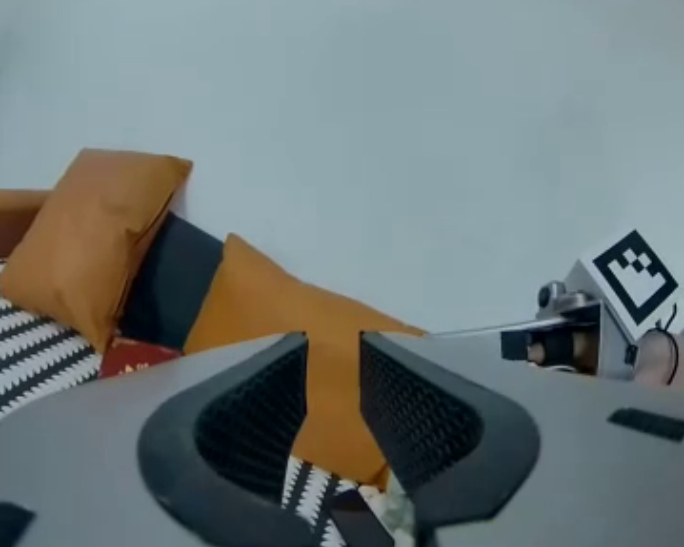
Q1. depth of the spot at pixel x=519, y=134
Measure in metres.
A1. 0.645 m

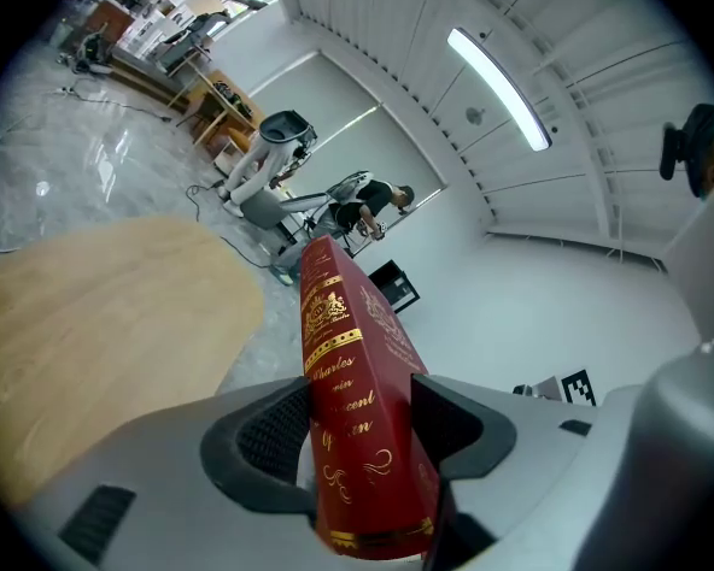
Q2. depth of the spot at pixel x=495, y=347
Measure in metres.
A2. 1.150 m

